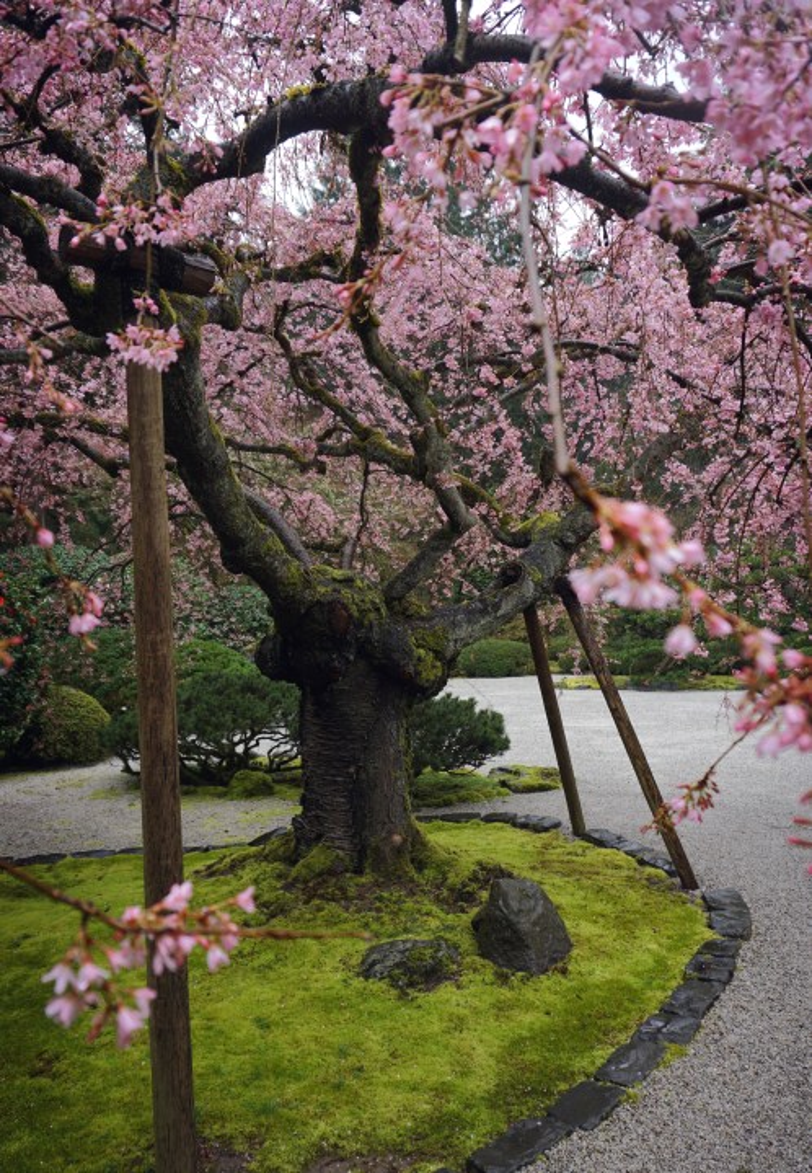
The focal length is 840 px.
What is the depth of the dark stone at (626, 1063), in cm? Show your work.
Opposite edges: (597, 1078), (664, 1042)
Physical size ~ 28.9 cm
Apparent size = sqrt((664 - 597)**2 + (1078 - 1042)**2) = 76 px
Distance from the camera = focal length * physical size / apparent size = 840 * 28.9 / 76 = 319.4 cm
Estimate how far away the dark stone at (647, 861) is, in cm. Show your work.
Opposite edges: (623, 849), (676, 871)
Physical size ~ 37.1 cm
Apparent size = sqrt((676 - 623)**2 + (871 - 849)**2) = 57 px
Distance from the camera = focal length * physical size / apparent size = 840 * 37.1 / 57 = 546.7 cm
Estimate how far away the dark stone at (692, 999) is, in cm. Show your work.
Opposite edges: (661, 1010), (723, 987)
Physical size ~ 28.8 cm
Apparent size = sqrt((723 - 661)**2 + (1010 - 987)**2) = 66 px
Distance from the camera = focal length * physical size / apparent size = 840 * 28.8 / 66 = 366.5 cm
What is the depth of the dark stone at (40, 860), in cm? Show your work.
Opposite edges: (15, 861), (65, 858)
Physical size ~ 36.3 cm
Apparent size = sqrt((65 - 15)**2 + (861 - 858)**2) = 50 px
Distance from the camera = focal length * physical size / apparent size = 840 * 36.3 / 50 = 609.8 cm
